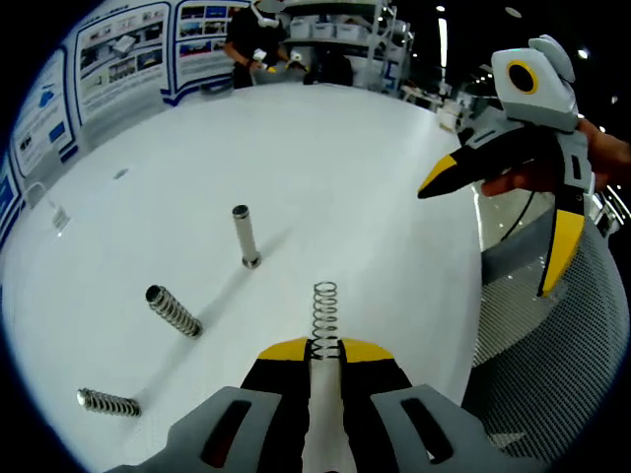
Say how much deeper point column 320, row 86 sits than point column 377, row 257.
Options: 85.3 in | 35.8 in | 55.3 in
35.8 in
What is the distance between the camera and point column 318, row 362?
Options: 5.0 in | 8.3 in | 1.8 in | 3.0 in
5.0 in
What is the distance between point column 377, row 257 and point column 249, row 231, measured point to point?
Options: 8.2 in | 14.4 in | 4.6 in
4.6 in
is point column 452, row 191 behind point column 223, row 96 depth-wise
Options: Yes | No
No
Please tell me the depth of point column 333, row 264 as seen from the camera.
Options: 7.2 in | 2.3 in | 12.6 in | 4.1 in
7.2 in
